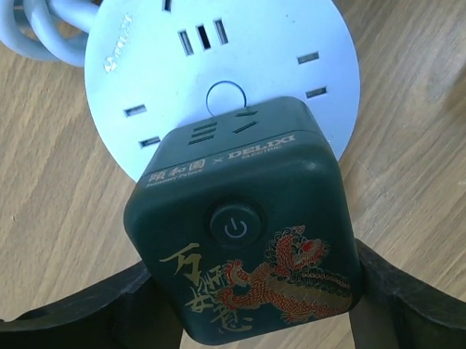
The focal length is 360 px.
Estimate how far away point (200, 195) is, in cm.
8.5
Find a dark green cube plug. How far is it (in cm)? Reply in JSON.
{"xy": [238, 221], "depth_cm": 8.8}
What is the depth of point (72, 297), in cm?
8.7
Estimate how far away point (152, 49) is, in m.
0.119
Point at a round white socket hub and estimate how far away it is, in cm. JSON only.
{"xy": [186, 49], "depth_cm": 11.9}
